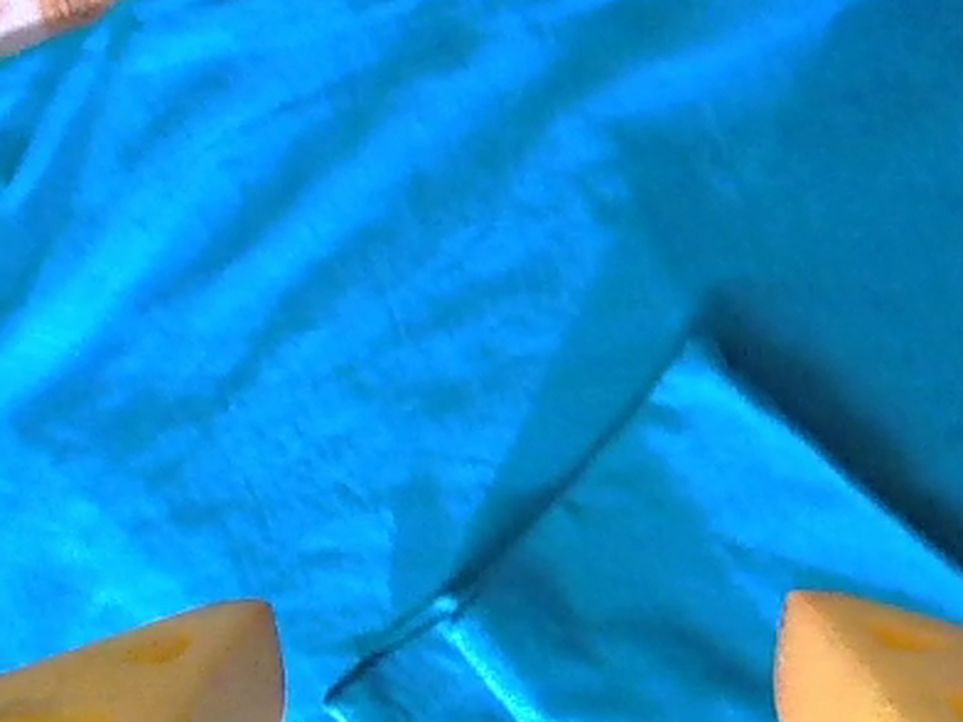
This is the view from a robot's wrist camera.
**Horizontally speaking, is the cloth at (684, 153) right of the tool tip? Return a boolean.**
True

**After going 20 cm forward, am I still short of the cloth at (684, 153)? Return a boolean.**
False

